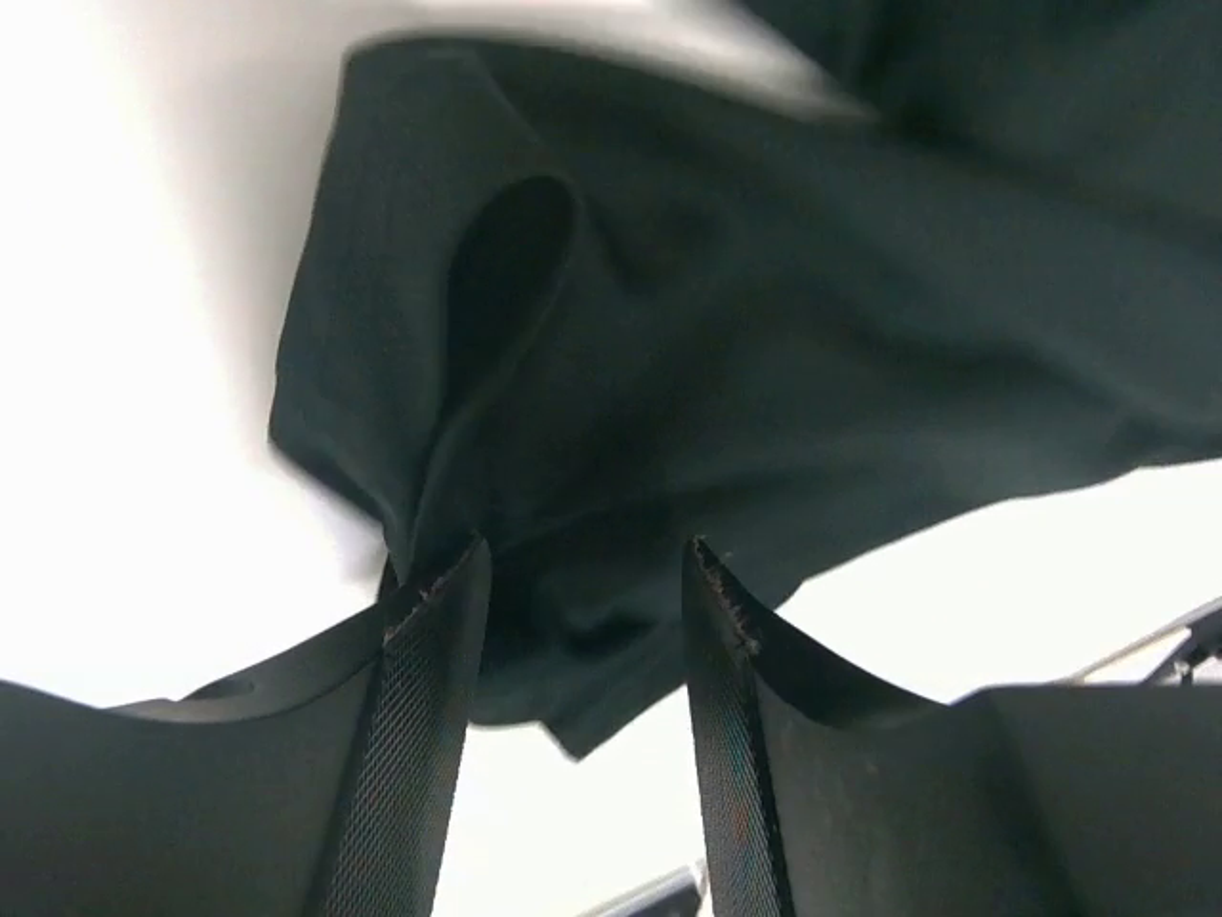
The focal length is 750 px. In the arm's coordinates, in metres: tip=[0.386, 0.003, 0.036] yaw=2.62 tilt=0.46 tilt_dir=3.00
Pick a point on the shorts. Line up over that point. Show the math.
Shorts: at (631, 383)
Where the gripper would land: (552, 499)
Offset right in the picture ≈ 0.019 m
Offset up in the picture ≈ 0.023 m
Picture right, in the arm's axes = (cos(yaw), sin(yaw)) = (cos(2.62), sin(2.62)) = (-0.867, 0.498)
Picture up, in the arm's axes = (-sin(yaw), cos(yaw)) = (-0.498, -0.867)
Move = offset right × picture right + offset up × picture up = 0.019 × (-0.867, 0.498) + 0.023 × (-0.498, -0.867) = (-0.028, -0.010) m
Goal = tip + move = (0.386, 0.003) + (-0.028, -0.010) = (0.358, -0.007) m
Length of the move = √((-0.028)² + (-0.010)²) = 0.030 m
Lined up already (within 0.02 m)? 0.030 ≥ 0.02, so no
